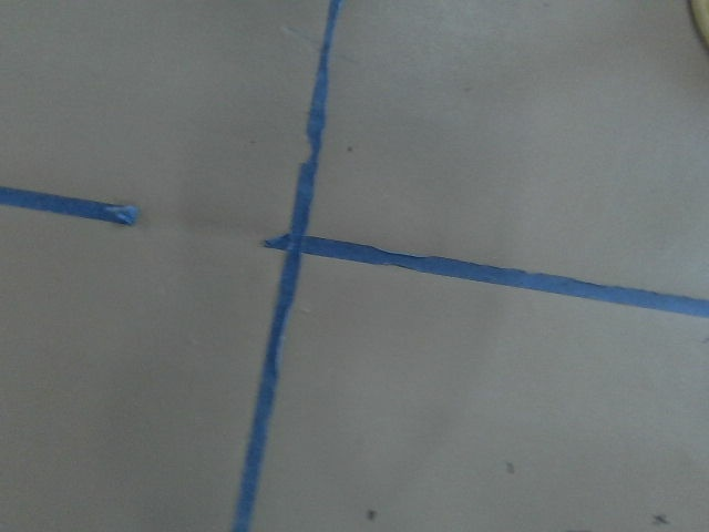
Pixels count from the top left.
Q: What's the distance from my viewpoint to the surface at (x=483, y=467)?
(A) 51 cm (B) 29 cm
A: B
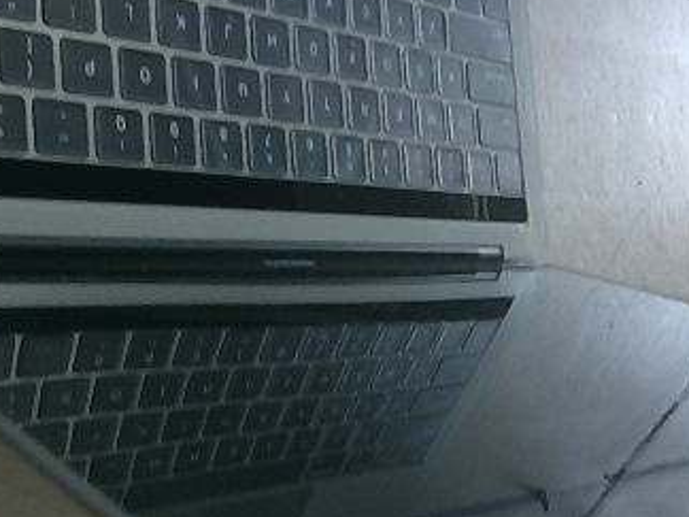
Q: What's the distance from my viewpoint to the surface at (x=417, y=94)?
(A) 39 cm (B) 64 cm (C) 24 cm (D) 104 cm
A: A
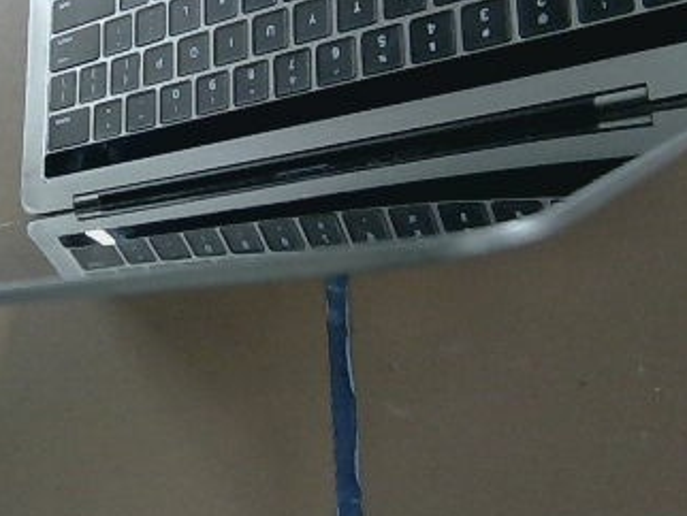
Q: What's the distance from my viewpoint to the surface at (x=165, y=11)?
(A) 74 cm (B) 137 cm (C) 40 cm
A: C
